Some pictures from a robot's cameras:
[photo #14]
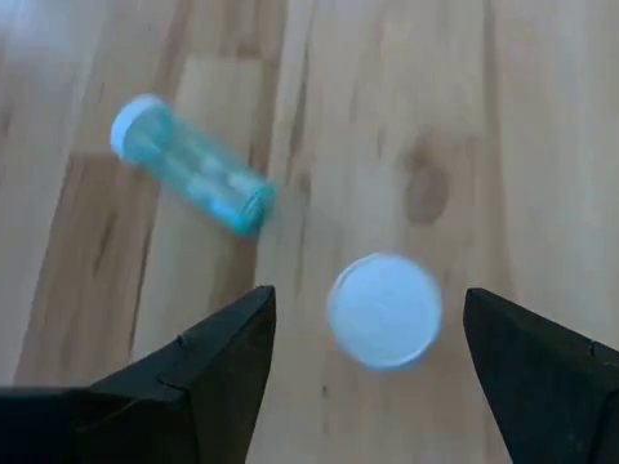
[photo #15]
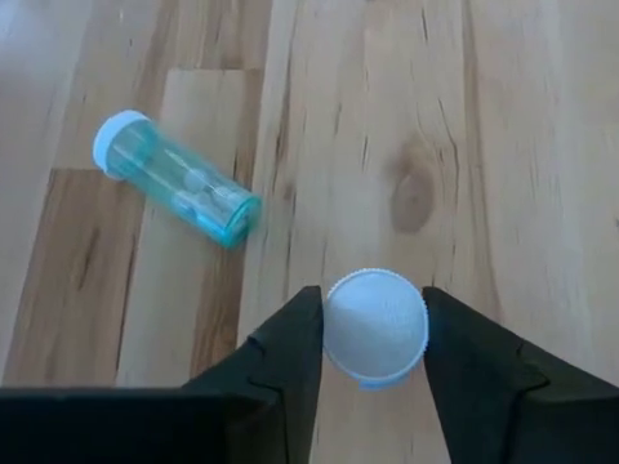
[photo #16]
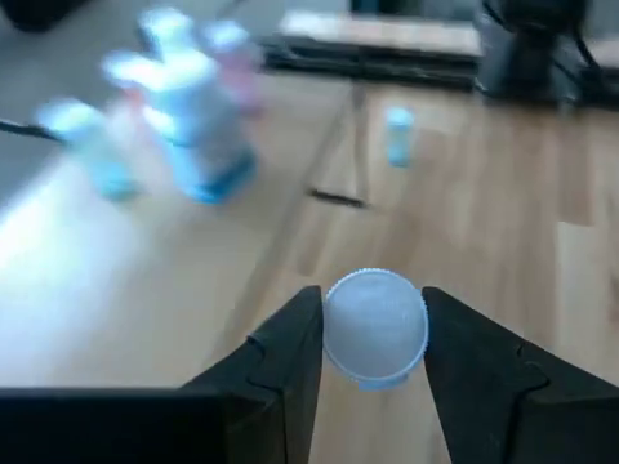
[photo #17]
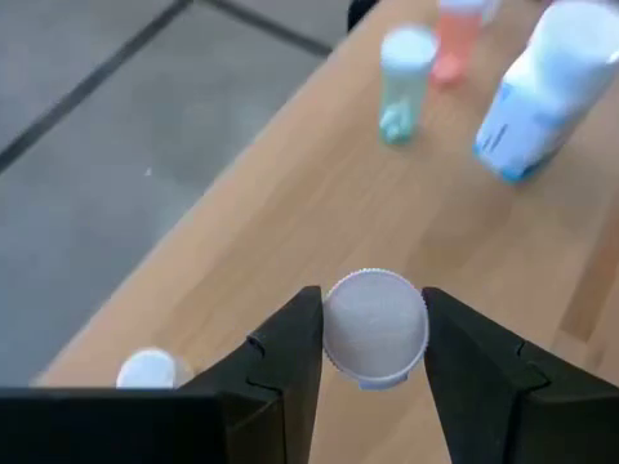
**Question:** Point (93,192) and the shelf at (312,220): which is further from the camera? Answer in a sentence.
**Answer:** Looking at point (93,192) and the shelf at (312,220), the one further back is point (93,192).

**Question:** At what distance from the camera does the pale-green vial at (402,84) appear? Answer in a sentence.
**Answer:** Relative to the camera, the pale-green vial at (402,84) sits at a depth of 0.212 m.

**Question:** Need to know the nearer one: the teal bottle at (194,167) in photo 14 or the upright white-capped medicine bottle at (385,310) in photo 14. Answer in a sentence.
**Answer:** Of the teal bottle at (194,167) in photo 14 and the upright white-capped medicine bottle at (385,310) in photo 14, nearest the camera position is the upright white-capped medicine bottle.

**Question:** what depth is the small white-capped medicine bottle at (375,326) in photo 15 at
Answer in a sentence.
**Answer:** The small white-capped medicine bottle at (375,326) in photo 15 sits 0.096 m from the camera.

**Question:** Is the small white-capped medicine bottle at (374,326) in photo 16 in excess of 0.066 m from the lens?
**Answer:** Yes.

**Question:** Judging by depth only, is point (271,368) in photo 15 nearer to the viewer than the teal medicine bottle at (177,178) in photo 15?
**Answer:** Yes.

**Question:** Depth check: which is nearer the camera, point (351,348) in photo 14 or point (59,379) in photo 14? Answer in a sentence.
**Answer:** Of point (351,348) in photo 14 and point (59,379) in photo 14, the one in front from the camera's view is point (351,348) in photo 14.

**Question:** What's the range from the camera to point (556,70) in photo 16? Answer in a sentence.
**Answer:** In camera coordinates, point (556,70) in photo 16 has a depth of 0.511 m.

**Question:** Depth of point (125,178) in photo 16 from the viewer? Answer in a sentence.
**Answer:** The depth of point (125,178) in photo 16 is 0.298 m.

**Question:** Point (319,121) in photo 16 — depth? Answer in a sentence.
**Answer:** Point (319,121) in photo 16 lies at roughly 0.322 m from the camera.

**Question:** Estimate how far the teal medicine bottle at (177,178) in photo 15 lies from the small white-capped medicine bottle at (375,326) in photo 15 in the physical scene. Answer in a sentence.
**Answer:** From the small white-capped medicine bottle at (375,326) in photo 15 to the teal medicine bottle at (177,178) in photo 15 it is 0.104 m.

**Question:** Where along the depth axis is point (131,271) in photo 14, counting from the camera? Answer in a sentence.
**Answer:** Judging by eye, point (131,271) in photo 14 is 0.174 m from the camera.

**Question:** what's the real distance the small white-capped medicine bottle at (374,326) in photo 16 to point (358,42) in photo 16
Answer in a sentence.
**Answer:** Going straight from the small white-capped medicine bottle at (374,326) in photo 16 to point (358,42) in photo 16 covers 0.629 m.

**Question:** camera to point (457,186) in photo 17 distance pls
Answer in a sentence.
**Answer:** Along the camera's viewing axis, point (457,186) in photo 17 is 0.233 m out.

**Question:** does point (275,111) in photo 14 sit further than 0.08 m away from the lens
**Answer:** Yes.

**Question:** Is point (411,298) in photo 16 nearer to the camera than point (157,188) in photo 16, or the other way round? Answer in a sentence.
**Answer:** Between point (411,298) in photo 16 and point (157,188) in photo 16, the nearer to the camera turns out to be point (411,298) in photo 16.

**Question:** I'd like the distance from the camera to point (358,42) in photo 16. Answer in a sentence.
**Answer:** The scene depth at point (358,42) in photo 16 is 0.639 m.

